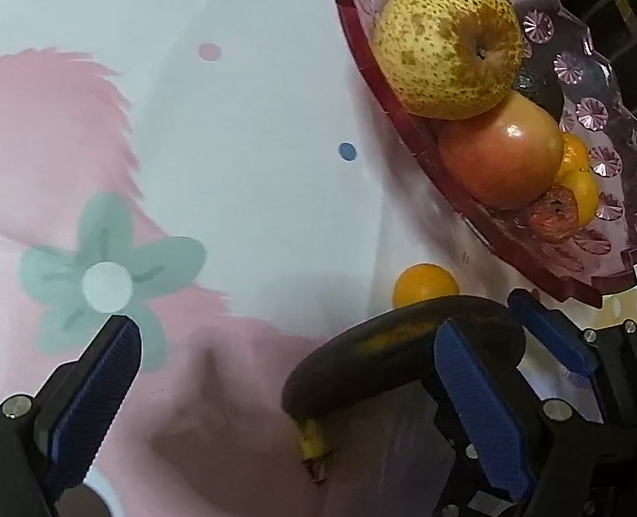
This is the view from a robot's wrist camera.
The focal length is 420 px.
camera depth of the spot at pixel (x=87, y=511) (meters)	0.13
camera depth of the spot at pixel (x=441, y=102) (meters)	0.16
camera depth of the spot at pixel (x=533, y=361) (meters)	0.24
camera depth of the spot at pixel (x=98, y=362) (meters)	0.09
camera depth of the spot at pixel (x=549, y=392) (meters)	0.24
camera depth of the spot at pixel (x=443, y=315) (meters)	0.15
